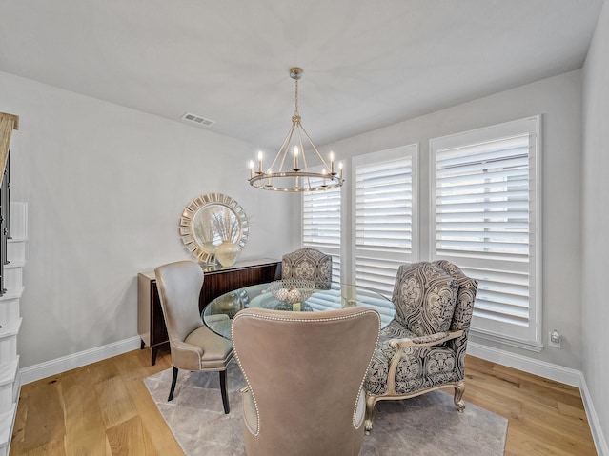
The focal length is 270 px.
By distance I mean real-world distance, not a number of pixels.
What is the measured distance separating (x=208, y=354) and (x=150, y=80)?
235 cm

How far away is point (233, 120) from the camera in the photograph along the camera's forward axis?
3.21 m

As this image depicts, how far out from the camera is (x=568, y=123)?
2.27m

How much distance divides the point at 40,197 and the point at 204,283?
1.66 metres

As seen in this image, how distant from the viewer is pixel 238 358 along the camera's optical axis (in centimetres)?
111

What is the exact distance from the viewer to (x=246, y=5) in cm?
155

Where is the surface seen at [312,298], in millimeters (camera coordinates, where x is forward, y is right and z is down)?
(2387, 70, 631)

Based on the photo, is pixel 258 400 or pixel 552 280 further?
pixel 552 280

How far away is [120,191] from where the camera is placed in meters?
2.86

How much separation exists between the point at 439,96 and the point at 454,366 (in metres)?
2.45

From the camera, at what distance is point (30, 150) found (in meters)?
2.36

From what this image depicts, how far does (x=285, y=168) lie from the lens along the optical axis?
471 centimetres

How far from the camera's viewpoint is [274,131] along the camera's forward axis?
142 inches

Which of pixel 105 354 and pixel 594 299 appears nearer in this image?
pixel 594 299

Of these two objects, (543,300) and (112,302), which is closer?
(543,300)

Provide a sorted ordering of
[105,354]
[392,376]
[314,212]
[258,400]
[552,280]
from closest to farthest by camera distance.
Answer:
[258,400] < [392,376] < [552,280] < [105,354] < [314,212]

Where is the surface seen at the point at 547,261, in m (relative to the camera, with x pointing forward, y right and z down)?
(2.36, 2.16, 0.30)

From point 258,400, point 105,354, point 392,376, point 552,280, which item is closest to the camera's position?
point 258,400

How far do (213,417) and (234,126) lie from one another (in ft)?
10.0

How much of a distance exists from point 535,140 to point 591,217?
864 mm

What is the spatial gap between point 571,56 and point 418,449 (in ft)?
9.98

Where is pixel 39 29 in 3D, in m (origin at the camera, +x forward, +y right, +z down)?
(1.75, -1.74, -1.30)

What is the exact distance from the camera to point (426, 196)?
121 inches
